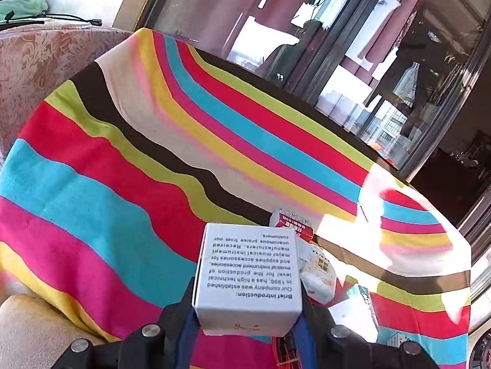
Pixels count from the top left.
(1) Does the small white box @ (249, 278) surpass 9 cm in width? True or false?
Solution: false
(2) Which is further into the scene, the striped cloth @ (90, 194) or the small white box @ (249, 278)? Reply in plain English.
Solution: Checking the striped cloth @ (90, 194) against the small white box @ (249, 278), the farther from the camera turns out to be the striped cloth.
(3) Distance between the striped cloth @ (90, 194) and the small white box @ (249, 278) please
Reply in plain English.
Solution: The estimated distance from the small white box @ (249, 278) to the striped cloth @ (90, 194) is 15.4 cm.
